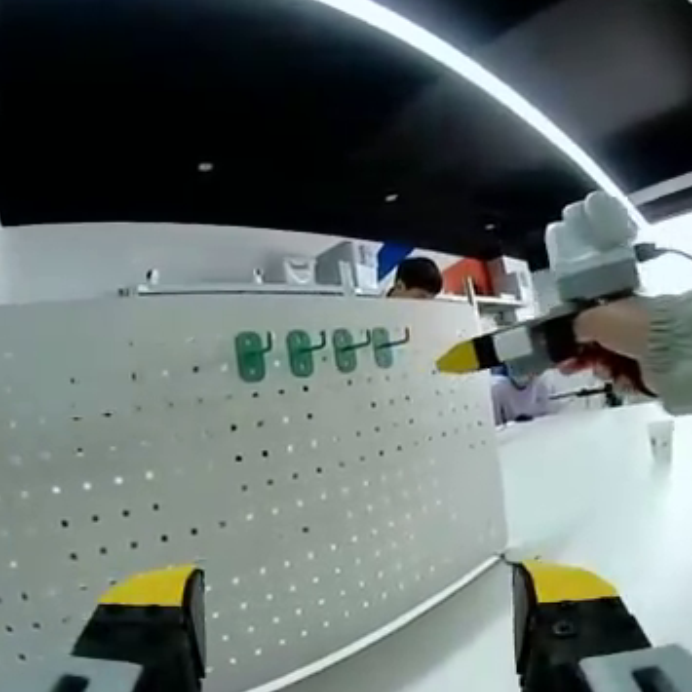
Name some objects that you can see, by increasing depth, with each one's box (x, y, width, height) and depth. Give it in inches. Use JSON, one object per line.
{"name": "green hook", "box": [234, 331, 41, 51], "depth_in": 13.7}
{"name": "green hook", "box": [287, 329, 42, 49], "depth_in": 15.0}
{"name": "green hook", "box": [333, 329, 39, 43], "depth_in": 16.3}
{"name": "green hook", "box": [372, 327, 39, 41], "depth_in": 17.5}
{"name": "white cup", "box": [647, 417, 27, 47], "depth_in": 29.9}

